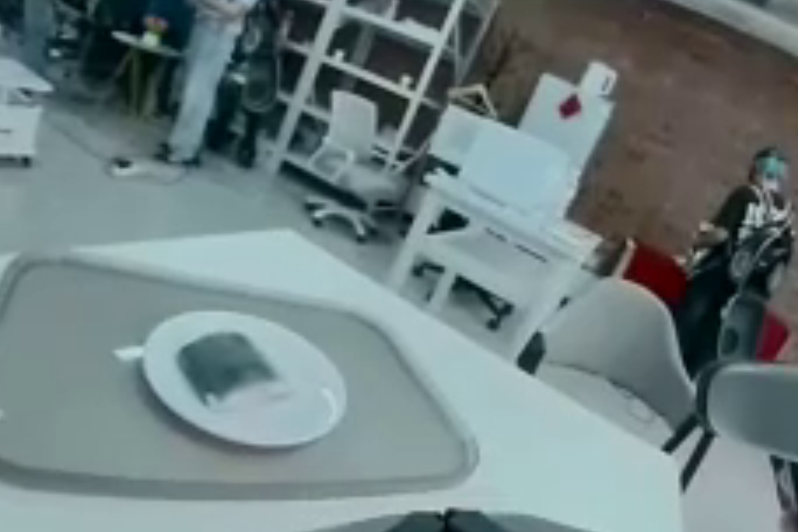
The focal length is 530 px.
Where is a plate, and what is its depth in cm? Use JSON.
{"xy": [313, 407], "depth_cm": 38.6}
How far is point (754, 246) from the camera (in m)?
2.558
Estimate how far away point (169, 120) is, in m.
3.756
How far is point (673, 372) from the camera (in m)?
1.352
